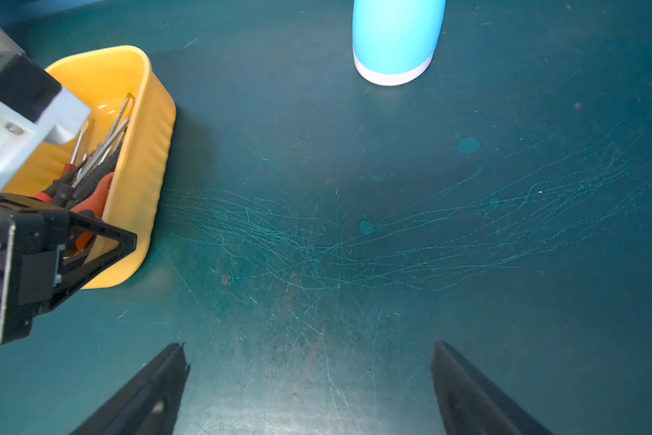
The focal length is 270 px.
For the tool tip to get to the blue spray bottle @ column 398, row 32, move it eight centimetres to the right, eleven centimetres up and twenty-two centimetres forward.
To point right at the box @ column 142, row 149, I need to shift sixteen centimetres to the left and two centimetres up.
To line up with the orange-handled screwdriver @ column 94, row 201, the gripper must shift left.
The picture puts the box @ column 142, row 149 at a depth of twenty-seven centimetres.
